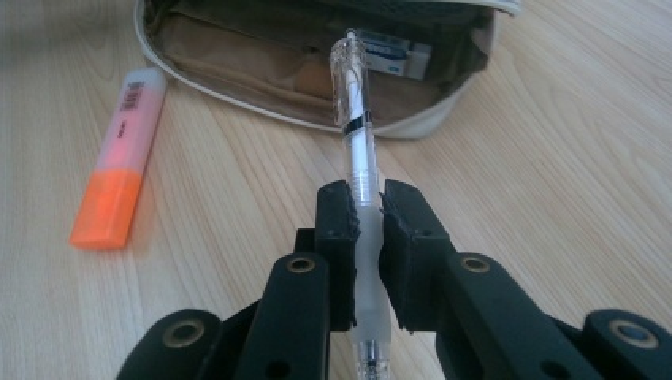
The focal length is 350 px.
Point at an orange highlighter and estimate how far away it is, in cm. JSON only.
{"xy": [102, 227], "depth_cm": 16.2}
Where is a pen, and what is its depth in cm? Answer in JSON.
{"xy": [371, 331], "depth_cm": 8.6}
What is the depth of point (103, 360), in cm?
14.9
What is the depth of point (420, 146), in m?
0.18
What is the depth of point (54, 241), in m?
0.18
